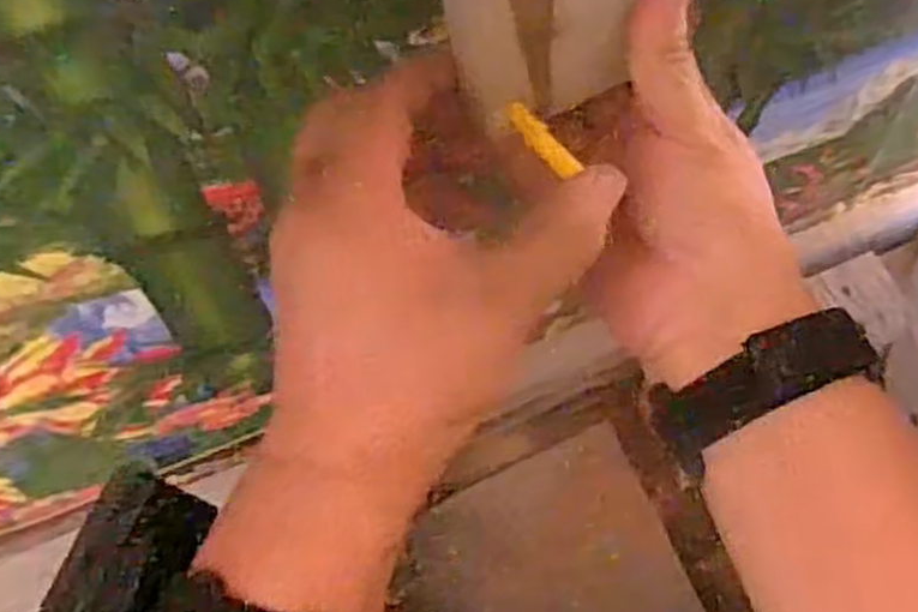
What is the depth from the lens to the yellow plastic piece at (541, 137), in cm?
32.2
